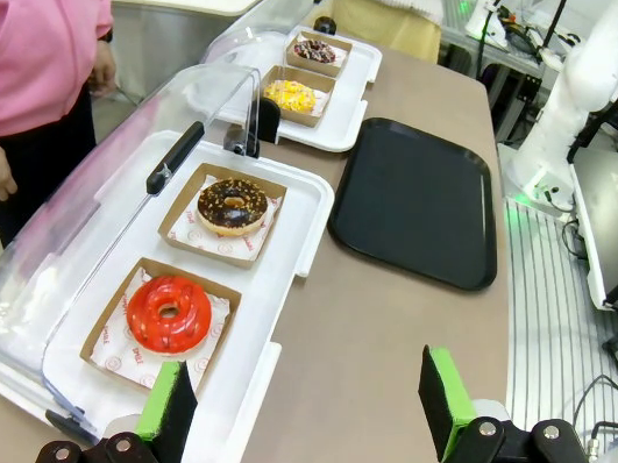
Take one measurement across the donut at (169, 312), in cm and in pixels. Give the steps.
True size: about 9.1 cm
Edge pixels: (127, 315), (211, 315)
Size in pixels = 211 - 127 = 84 px
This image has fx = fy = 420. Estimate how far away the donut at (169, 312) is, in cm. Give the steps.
Distance from the camera = focal length * true size / size in pixels = 420 * 9.1 / 84 = 45.5 cm
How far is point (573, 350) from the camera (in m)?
0.652
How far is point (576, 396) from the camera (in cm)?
58.7
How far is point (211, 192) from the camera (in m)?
0.563
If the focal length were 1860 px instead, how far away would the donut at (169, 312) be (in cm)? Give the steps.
Distance from the camera = focal length * true size / size in pixels = 1860 * 9.1 / 84 = 201.5 cm
